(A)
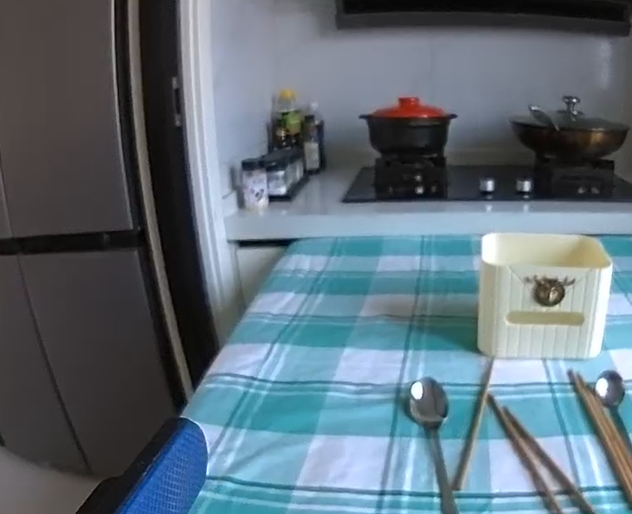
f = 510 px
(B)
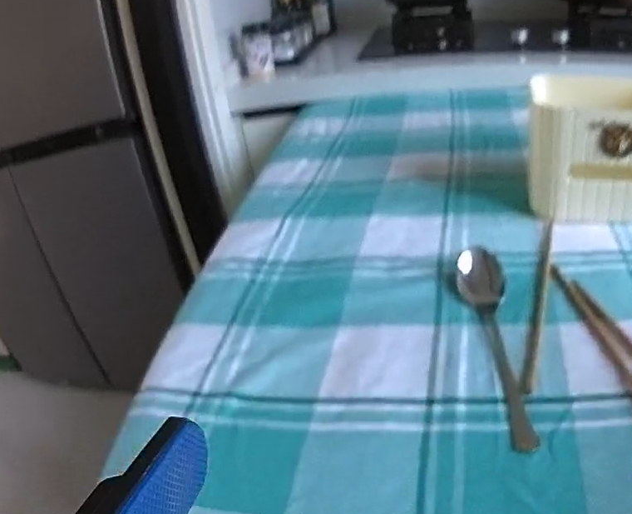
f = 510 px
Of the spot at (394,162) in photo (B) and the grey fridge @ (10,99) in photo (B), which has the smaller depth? the spot at (394,162) in photo (B)
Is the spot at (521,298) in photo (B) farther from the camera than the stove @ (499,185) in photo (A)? no
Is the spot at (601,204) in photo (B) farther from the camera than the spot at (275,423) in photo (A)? no
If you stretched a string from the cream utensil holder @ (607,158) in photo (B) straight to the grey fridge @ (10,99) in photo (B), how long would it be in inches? 46.5 inches
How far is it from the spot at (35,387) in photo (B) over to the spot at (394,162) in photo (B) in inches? 61.6 inches
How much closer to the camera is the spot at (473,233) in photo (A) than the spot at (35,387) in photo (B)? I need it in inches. 22.5 inches
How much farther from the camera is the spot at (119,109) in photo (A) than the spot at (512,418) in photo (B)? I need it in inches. 28.3 inches
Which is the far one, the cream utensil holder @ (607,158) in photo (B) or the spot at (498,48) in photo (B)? the spot at (498,48) in photo (B)
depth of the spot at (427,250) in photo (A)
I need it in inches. 38.7 inches
